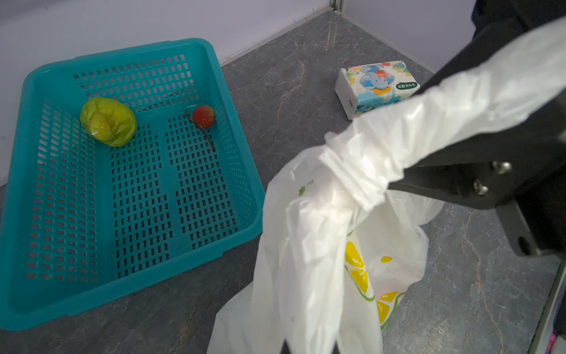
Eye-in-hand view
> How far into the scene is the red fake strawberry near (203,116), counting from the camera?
Around 17.3 in
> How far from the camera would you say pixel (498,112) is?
Around 2.4 in
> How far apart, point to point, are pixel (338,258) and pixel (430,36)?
Around 27.7 in
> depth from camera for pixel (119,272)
Around 13.7 in
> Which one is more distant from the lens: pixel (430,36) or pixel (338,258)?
Pixel (430,36)
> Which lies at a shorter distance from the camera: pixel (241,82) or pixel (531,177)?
Pixel (531,177)
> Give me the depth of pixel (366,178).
Around 2.6 in
